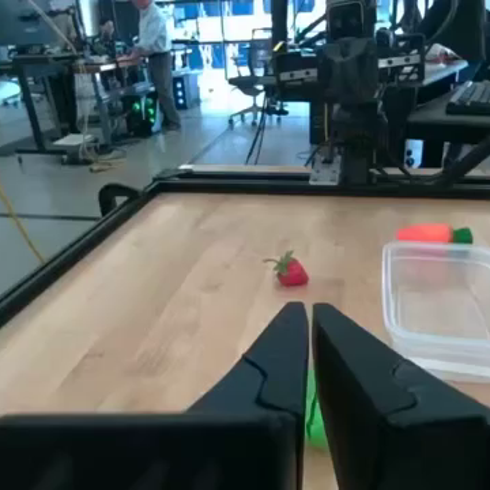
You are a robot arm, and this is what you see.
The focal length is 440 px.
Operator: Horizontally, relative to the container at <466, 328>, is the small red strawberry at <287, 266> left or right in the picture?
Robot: Left.
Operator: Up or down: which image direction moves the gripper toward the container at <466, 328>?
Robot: Down.
